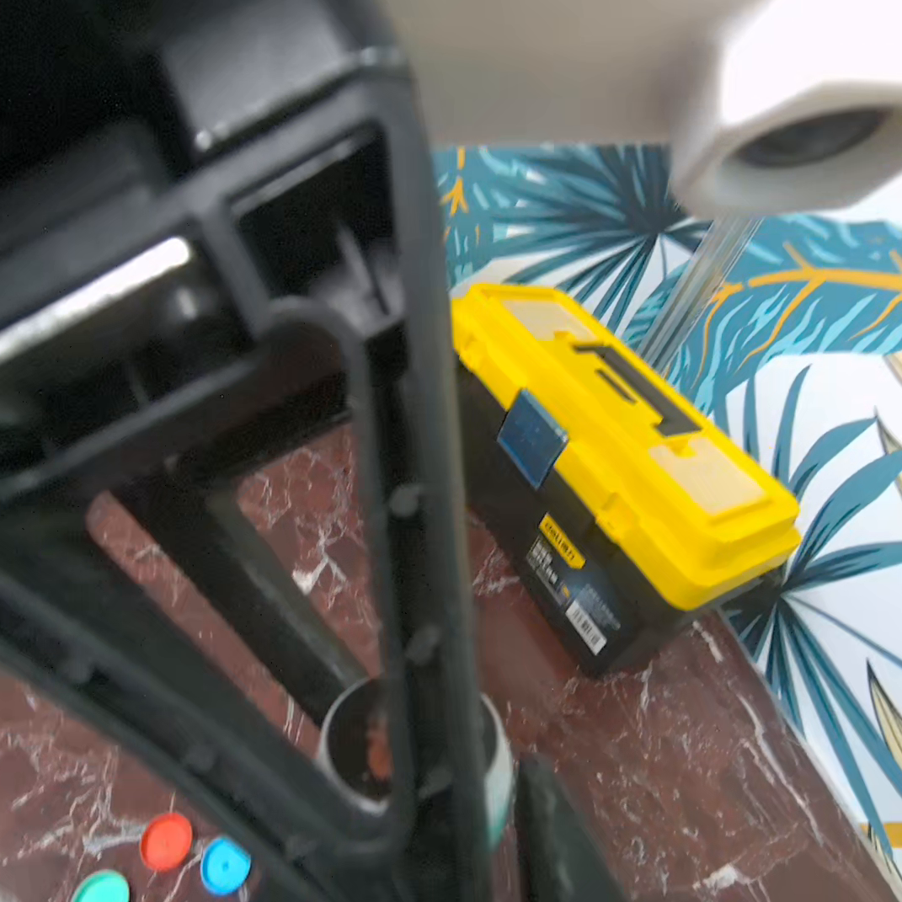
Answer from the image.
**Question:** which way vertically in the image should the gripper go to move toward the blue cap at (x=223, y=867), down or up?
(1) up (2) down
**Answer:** 2

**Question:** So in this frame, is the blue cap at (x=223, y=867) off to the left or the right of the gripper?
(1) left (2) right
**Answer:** 1

